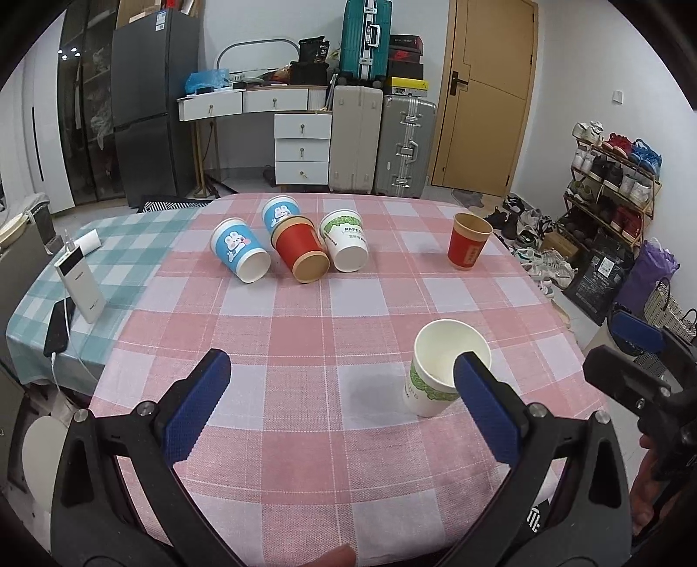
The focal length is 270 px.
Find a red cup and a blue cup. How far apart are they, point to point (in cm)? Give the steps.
Red cup: pixel (469, 245), depth ~ 41.3 cm
Blue cup: pixel (240, 255), depth ~ 35.0 cm
Offset in the image plane ~ 35.5 cm
Depth offset = 41.3 - 35.0 = 6.3 cm
Total distance = sqrt(offset in the image plane**2 + depth offset**2) = sqrt(35.5**2 + 6.3**2) = 36.1 cm
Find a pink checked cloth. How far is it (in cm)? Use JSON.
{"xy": [305, 327], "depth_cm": 32.6}
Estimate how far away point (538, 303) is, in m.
0.391
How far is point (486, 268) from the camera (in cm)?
46.3
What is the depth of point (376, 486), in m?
0.181
